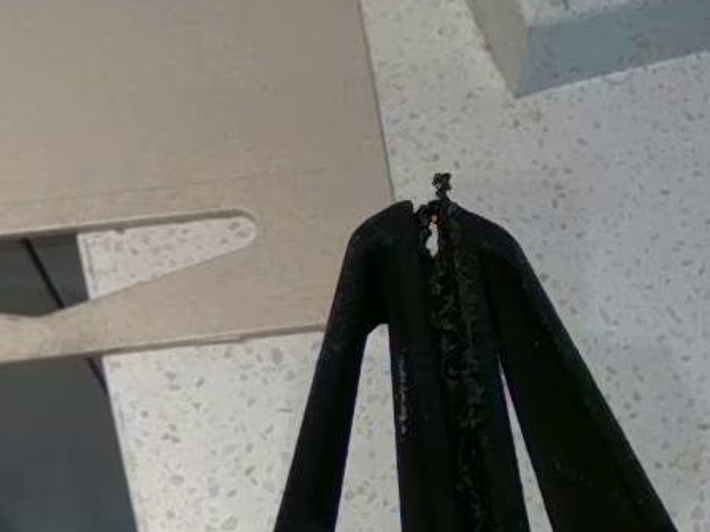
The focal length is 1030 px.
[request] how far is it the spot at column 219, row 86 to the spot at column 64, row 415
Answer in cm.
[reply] 28.7
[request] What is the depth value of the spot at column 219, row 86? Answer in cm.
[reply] 37.5
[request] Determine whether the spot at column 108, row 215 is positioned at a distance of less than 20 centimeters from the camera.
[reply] no
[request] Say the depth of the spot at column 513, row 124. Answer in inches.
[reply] 14.9
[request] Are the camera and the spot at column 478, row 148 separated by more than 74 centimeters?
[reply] no
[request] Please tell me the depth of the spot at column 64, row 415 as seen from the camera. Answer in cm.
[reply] 58.7
